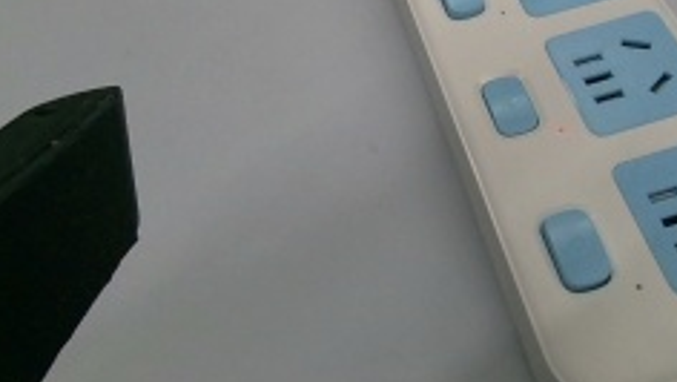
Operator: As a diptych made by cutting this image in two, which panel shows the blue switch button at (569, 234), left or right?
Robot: right
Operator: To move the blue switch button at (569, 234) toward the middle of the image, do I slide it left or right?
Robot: left
